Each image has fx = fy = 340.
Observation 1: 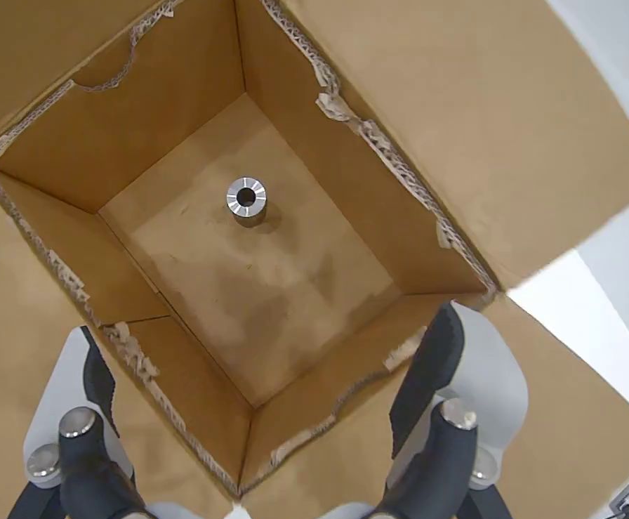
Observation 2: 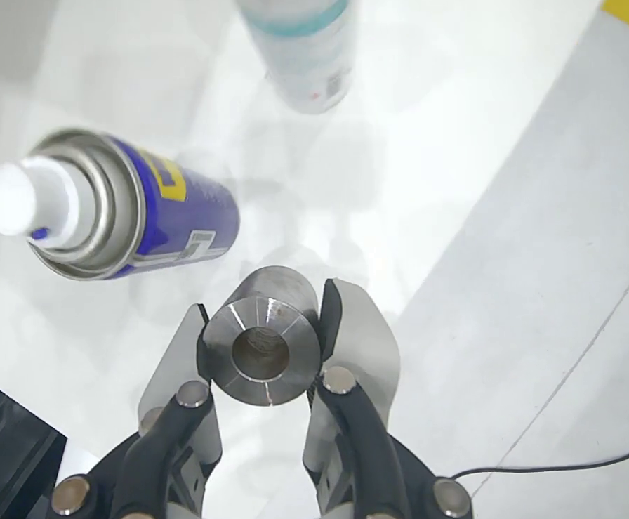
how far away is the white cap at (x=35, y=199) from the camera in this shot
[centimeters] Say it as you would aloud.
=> seven centimetres
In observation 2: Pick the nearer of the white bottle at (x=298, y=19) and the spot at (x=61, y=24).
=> the white bottle at (x=298, y=19)
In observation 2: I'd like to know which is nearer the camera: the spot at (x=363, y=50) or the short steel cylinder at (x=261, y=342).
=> the short steel cylinder at (x=261, y=342)
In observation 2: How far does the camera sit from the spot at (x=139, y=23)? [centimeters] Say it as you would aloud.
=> seventeen centimetres
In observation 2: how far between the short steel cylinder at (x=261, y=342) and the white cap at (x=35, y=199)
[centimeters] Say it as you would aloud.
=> seven centimetres
